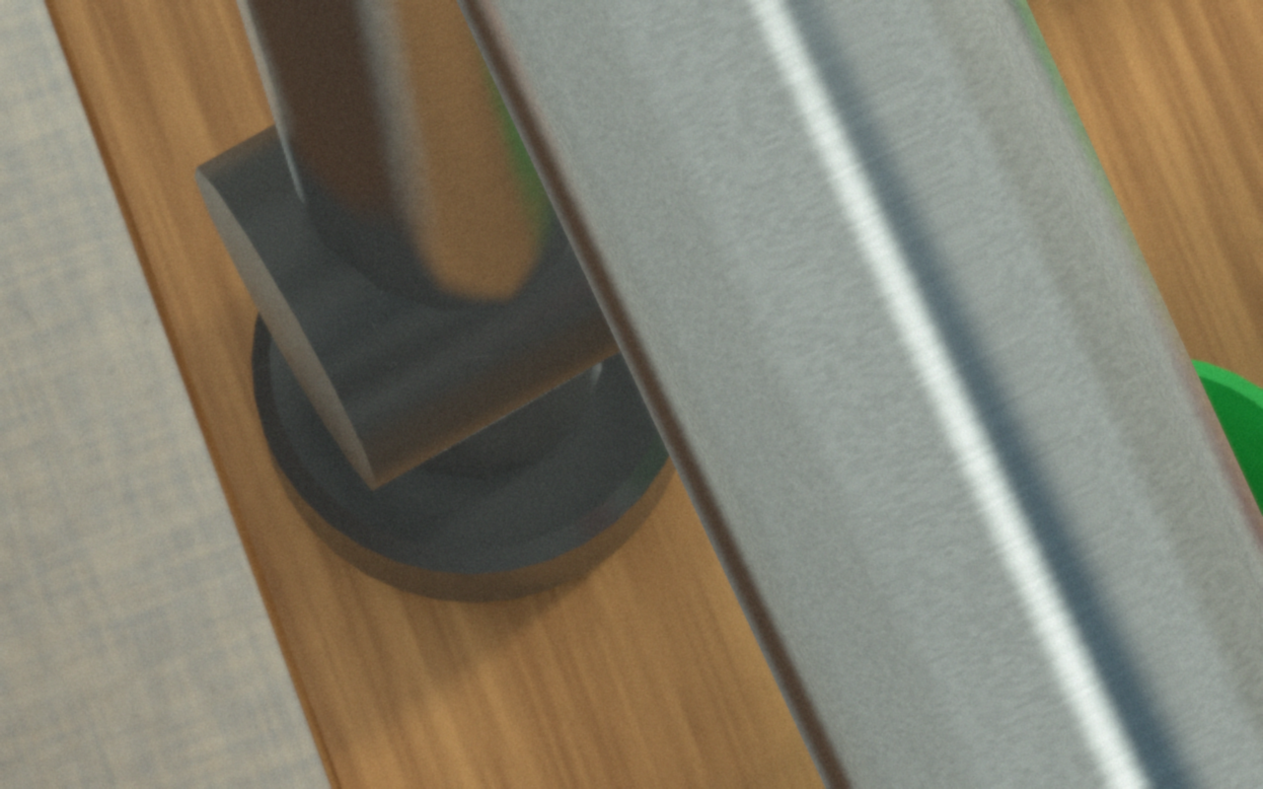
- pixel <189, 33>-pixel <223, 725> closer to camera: Pixel <189, 33>
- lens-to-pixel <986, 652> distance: 44 centimetres
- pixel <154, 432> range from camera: 181 centimetres
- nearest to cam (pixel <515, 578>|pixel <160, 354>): Pixel <515, 578>
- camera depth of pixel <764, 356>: 44 centimetres
